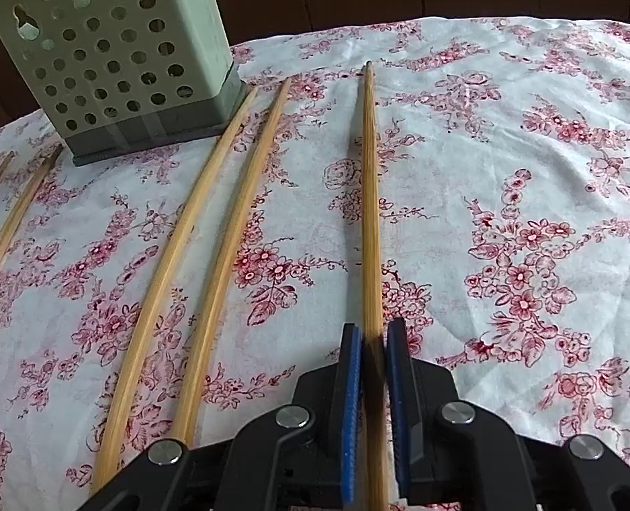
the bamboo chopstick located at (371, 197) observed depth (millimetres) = 169
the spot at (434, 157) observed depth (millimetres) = 182
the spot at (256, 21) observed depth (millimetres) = 1225
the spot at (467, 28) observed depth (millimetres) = 265
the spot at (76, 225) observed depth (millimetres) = 210
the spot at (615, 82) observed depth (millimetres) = 196
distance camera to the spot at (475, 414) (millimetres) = 73
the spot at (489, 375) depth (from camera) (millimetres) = 115
